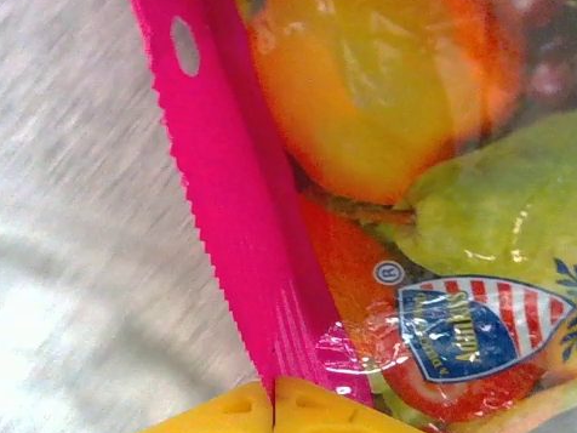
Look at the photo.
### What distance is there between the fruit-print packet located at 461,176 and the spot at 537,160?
approx 0.7 inches

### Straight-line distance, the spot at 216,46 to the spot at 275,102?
roughly 0.6 inches

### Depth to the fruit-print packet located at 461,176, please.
Close to 4.0 inches.

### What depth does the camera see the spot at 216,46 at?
I'd estimate 3.6 inches.

